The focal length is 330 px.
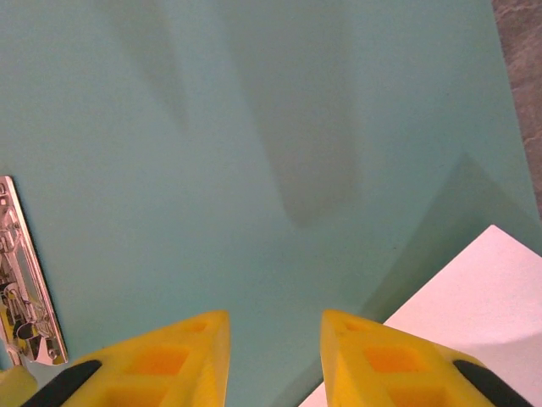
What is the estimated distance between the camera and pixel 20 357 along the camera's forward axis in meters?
0.183

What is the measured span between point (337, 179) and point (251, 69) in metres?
0.044

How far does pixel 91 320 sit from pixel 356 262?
13.2 centimetres

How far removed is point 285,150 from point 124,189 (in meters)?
0.073

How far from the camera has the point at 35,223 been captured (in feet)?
0.537

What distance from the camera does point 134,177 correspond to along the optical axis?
13.1 centimetres

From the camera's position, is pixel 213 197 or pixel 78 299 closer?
pixel 213 197

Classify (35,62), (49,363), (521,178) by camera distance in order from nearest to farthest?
(521,178) → (35,62) → (49,363)

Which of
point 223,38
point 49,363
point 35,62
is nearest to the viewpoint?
point 223,38

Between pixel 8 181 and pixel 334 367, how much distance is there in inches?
7.04

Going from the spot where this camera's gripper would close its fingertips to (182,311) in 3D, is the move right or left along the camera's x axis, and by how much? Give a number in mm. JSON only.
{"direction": "left", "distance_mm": 37}

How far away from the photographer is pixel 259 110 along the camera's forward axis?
10.4cm

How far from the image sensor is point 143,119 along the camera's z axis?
0.124 m

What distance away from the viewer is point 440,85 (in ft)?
0.273

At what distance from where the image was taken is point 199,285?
126mm

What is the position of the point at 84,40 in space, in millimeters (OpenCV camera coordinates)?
(-76, -64, 131)

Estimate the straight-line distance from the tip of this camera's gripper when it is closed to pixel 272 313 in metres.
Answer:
0.022

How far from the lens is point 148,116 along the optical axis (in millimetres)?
123

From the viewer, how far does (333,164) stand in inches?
3.84

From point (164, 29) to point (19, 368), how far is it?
6.65 inches

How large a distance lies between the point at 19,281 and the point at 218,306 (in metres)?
0.120

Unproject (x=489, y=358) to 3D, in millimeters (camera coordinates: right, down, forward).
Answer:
(58, 43, 89)

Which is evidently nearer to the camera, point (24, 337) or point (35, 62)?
point (35, 62)

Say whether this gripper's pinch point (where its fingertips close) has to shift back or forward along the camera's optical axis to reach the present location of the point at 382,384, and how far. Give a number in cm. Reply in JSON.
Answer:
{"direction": "back", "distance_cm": 3.7}

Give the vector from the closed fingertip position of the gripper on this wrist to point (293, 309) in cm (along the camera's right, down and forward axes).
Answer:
(0.6, 0.1, 1.8)

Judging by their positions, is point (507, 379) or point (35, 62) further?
point (35, 62)

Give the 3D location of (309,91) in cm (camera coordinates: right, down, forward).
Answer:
(1.0, -3.2, 9.7)
